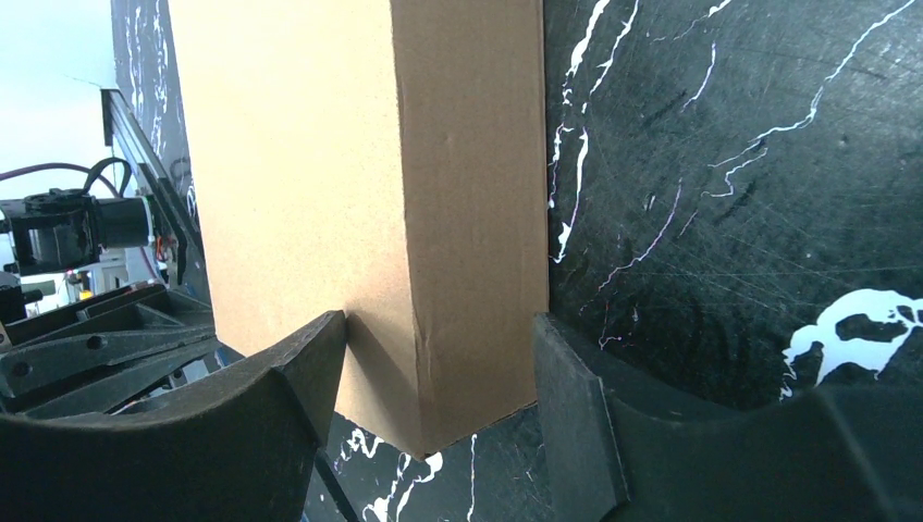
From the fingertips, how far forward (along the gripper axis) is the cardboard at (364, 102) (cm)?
3.2
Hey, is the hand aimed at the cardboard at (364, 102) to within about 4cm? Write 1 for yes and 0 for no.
0
